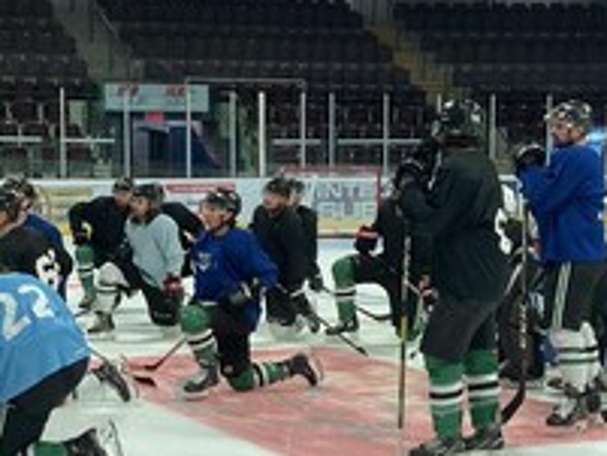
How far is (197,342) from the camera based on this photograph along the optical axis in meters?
8.21

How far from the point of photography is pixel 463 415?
21.9 feet

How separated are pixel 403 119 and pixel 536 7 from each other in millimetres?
8621

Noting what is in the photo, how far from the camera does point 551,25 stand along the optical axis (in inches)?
1224

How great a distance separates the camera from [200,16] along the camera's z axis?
28576 mm

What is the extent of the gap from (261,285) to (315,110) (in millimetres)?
14826

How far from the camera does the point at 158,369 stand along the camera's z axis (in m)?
8.98

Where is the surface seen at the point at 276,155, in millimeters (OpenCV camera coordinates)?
(-388, -1023, 21972)

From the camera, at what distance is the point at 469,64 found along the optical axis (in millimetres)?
29610

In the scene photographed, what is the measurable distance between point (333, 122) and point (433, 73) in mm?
7460

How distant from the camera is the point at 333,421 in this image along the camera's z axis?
7356 millimetres

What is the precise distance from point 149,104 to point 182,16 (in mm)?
6829

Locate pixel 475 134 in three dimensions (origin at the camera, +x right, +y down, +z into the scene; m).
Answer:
(0.70, -0.38, 6.34)

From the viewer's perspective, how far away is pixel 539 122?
26.4 metres

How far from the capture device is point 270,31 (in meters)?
29.0

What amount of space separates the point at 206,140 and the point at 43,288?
16.5 metres

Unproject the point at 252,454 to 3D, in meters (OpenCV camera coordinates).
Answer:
(-0.22, 0.96, 6.52)
